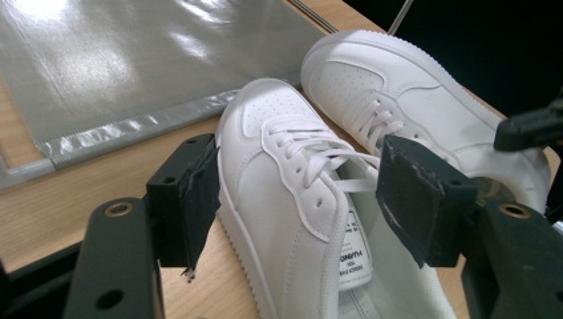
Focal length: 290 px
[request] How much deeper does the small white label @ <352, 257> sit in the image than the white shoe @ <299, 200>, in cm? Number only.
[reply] 2.5
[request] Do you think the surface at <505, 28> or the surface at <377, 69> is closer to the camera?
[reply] surface at <377, 69>
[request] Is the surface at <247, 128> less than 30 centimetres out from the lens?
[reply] yes
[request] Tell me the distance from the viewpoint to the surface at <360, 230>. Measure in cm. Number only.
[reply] 18.8
